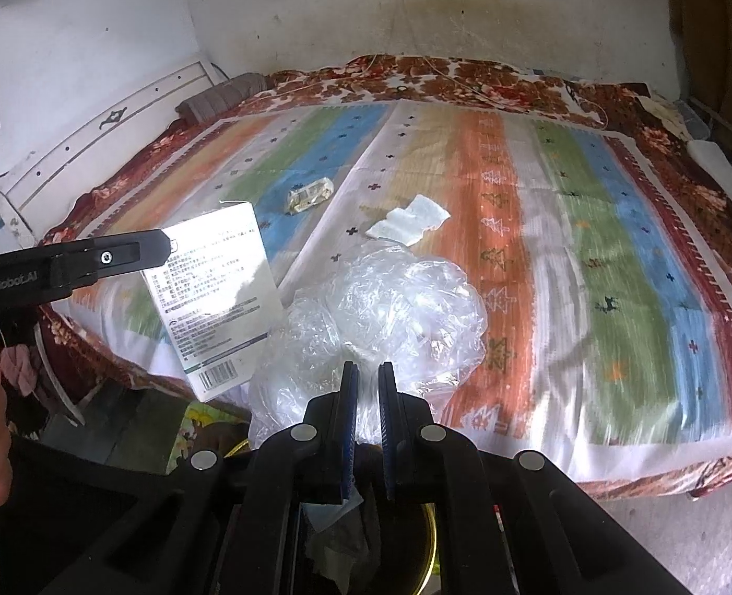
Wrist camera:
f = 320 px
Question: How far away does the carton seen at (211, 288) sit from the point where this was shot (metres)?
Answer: Its depth is about 0.157 metres.

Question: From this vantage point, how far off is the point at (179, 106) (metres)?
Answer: About 1.050 metres from the camera.

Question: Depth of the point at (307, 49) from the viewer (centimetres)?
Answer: 106.1 centimetres, roughly.

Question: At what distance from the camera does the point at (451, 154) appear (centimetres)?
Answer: Maybe 55.8 centimetres.

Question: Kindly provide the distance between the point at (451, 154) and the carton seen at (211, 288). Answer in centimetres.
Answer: Estimated: 54.2 centimetres.

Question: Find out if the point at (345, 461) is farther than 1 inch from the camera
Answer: Yes.

